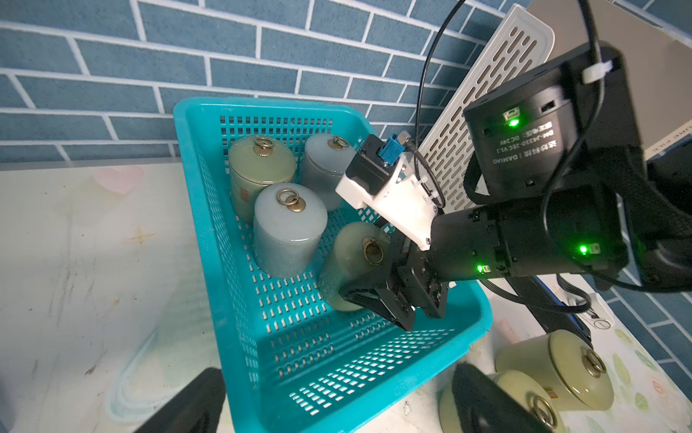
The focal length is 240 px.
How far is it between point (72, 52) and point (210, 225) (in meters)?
0.247

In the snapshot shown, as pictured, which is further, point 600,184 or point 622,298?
point 622,298

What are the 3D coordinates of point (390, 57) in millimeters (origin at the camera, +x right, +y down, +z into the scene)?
(87, -273, 406)

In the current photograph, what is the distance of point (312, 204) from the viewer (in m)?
0.275

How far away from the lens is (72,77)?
0.272 metres

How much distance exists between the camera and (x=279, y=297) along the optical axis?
1.001 ft

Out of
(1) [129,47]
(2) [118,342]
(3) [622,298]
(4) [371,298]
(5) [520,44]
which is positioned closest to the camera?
(4) [371,298]

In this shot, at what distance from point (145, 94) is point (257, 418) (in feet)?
1.232

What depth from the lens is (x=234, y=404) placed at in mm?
152

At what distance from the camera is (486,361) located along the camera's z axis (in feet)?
1.149

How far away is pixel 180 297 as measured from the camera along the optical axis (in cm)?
27.3

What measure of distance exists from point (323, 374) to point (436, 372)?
119 millimetres

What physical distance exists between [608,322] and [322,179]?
58.5 centimetres

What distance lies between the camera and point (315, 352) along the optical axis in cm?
28.4

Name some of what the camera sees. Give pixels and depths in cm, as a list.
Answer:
- green tea canister [342, 259]: 25.3 cm

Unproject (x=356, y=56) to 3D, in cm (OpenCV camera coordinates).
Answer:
(2.8, -25.8, 38.0)

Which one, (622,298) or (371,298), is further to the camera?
(622,298)

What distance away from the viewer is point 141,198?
12.59 inches
